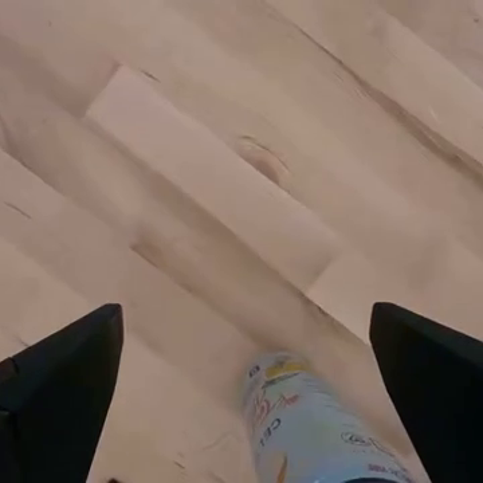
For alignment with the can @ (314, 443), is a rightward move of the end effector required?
yes
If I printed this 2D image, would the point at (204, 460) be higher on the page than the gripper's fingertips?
No.
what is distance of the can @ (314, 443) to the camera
16.1 cm or so.
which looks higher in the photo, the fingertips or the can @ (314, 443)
In the photo, the fingertips appear higher than the can @ (314, 443).
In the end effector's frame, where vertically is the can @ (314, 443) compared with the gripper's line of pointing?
7.0 cm down.
